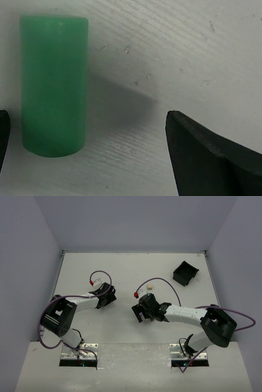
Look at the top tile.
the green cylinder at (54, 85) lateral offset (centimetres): left by 1.2
